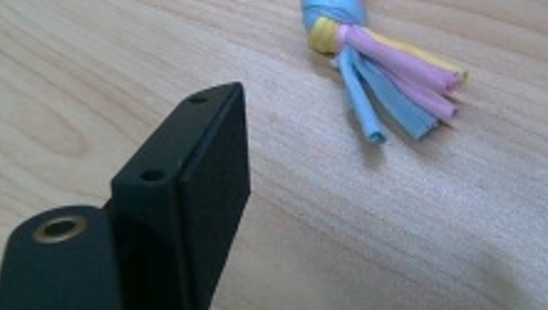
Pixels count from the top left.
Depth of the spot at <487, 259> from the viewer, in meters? Roughly 0.120 m from the viewpoint.
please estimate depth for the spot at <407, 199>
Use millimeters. About 130 mm.
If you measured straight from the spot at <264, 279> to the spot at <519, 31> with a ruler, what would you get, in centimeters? Straight line: 9.9 cm.
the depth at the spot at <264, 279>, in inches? It's roughly 5.0 in from the lens.
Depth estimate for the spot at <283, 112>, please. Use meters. Approximately 0.146 m.
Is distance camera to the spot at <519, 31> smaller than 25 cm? Yes
